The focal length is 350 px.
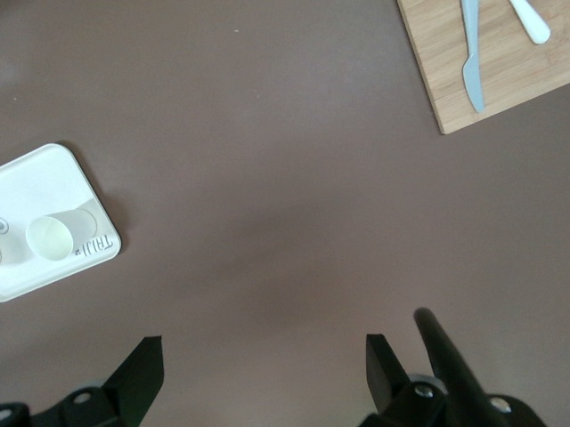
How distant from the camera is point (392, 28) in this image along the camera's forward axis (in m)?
0.50

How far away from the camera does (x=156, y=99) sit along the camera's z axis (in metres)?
0.55

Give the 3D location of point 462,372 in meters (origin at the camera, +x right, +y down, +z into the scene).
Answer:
(0.059, 0.053, 0.115)

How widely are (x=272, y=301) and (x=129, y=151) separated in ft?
1.19

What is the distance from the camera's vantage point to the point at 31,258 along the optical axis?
0.64 meters

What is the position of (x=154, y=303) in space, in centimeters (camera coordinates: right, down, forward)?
(-25.3, 17.0, 65.5)

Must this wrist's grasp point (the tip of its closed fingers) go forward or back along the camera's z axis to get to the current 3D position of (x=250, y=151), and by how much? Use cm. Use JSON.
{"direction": "forward", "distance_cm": 40.0}

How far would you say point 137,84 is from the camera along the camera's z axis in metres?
0.55

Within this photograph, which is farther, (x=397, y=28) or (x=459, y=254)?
(x=459, y=254)

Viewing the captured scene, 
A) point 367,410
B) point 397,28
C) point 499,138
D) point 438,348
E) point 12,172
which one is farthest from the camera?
point 367,410

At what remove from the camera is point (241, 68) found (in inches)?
20.81

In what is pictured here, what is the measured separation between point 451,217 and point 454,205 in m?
0.02

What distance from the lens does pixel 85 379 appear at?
28.21 inches

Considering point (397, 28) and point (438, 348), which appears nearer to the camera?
point (438, 348)

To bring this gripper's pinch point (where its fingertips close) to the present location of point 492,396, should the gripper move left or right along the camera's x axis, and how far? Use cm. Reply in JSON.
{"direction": "right", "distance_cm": 7.2}

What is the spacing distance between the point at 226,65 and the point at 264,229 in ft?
0.89

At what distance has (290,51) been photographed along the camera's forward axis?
51.8 cm

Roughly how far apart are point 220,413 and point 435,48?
30.81 inches

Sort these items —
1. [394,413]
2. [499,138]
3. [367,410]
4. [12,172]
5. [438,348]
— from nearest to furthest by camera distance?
[394,413], [438,348], [499,138], [12,172], [367,410]

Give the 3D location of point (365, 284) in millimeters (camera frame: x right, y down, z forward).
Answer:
(141, 124, 618)

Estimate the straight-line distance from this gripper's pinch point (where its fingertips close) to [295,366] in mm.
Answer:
566

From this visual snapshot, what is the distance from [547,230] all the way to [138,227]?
2.302 ft

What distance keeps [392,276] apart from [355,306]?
87 millimetres

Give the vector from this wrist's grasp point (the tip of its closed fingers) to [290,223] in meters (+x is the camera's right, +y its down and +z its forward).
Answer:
(0.017, -0.045, 0.430)

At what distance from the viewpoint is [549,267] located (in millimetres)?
589

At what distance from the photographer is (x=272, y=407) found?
709mm
